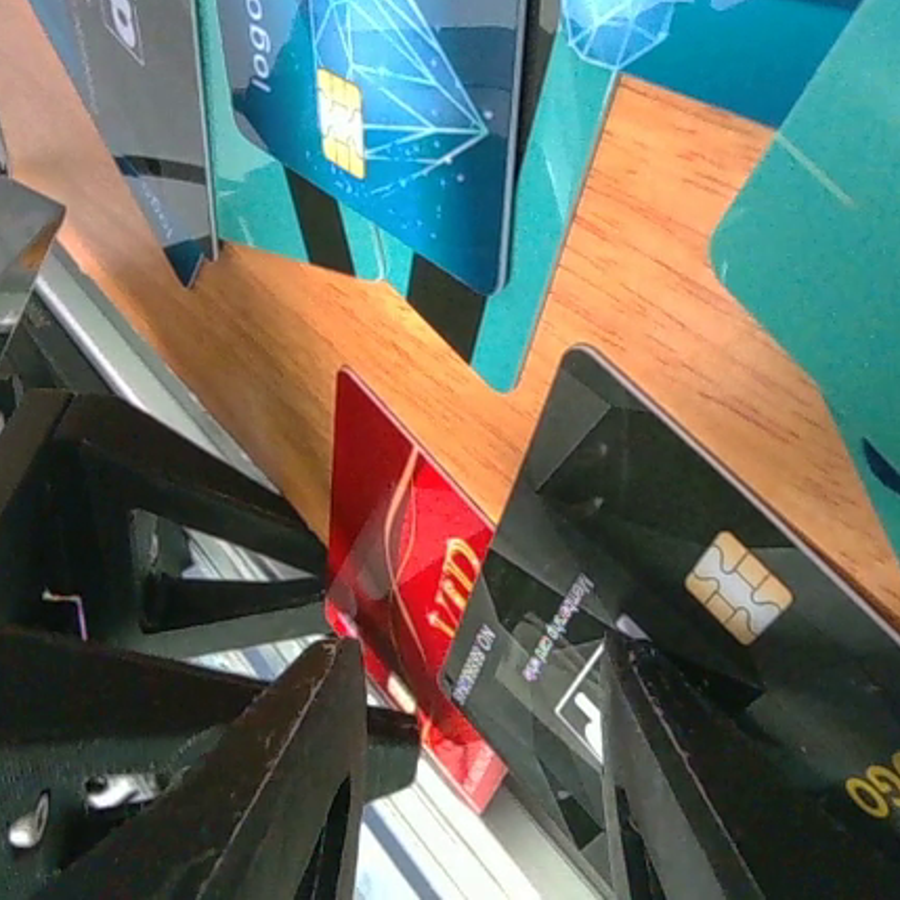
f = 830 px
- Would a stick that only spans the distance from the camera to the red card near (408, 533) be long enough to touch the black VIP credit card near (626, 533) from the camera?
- yes
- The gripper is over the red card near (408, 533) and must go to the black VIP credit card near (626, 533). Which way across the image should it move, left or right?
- right
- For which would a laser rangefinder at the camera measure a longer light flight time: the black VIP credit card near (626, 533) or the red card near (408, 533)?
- the red card
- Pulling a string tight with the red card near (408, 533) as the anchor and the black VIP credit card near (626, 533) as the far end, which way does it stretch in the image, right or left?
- right
